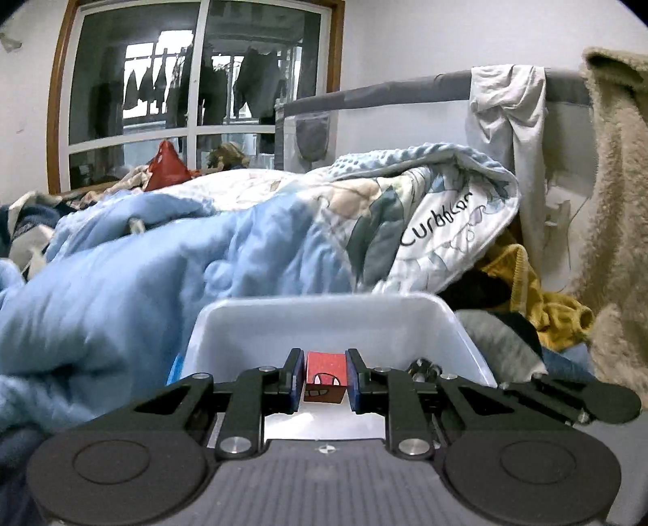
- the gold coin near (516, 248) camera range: not in frame
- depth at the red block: 134 millimetres
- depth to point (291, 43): 1987 millimetres
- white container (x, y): (324, 328)
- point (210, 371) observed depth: 277 millimetres
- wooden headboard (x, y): no wooden headboard in this image
